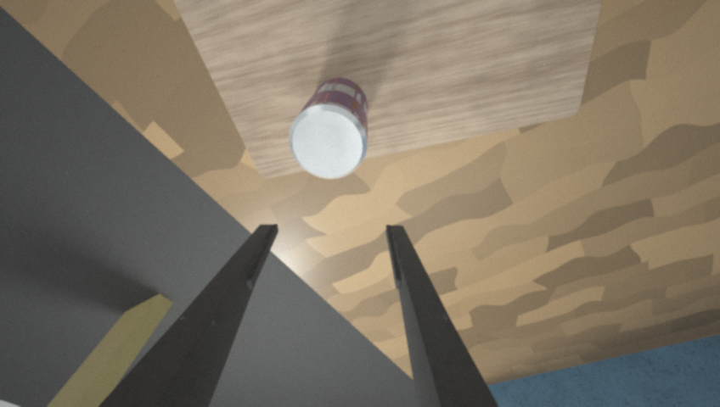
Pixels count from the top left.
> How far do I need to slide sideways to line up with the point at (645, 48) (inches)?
12.5 right
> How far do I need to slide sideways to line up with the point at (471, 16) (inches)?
5.1 right
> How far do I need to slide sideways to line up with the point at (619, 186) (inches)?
14.9 right
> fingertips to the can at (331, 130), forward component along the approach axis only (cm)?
10.7
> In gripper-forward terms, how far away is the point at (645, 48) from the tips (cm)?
20.9
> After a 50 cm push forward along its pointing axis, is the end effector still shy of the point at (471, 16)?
No.
